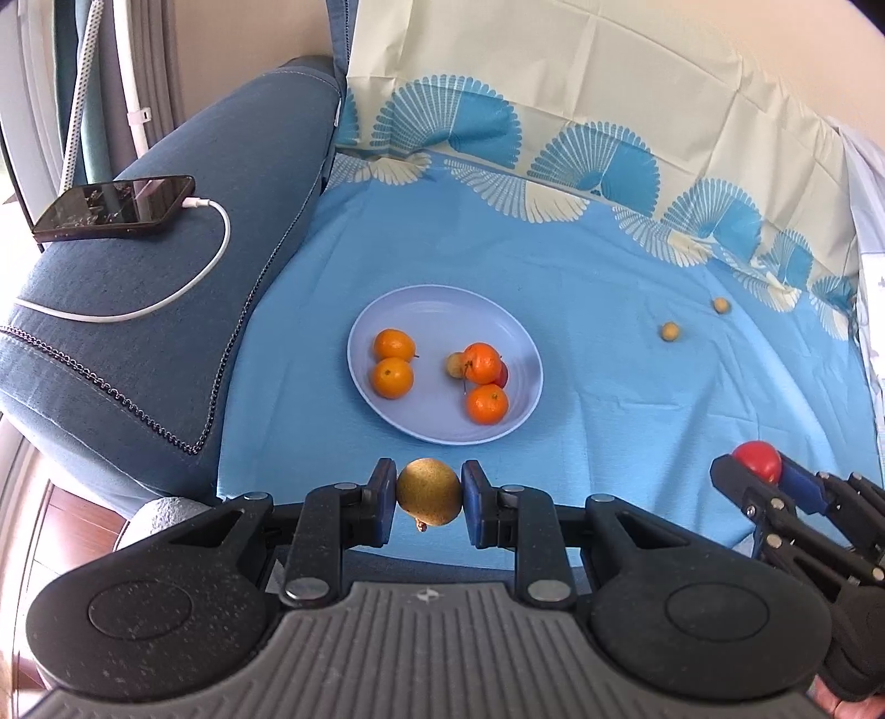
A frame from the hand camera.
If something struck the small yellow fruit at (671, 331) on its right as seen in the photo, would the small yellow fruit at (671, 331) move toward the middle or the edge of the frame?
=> the middle
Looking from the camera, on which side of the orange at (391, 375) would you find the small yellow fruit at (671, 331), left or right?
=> right
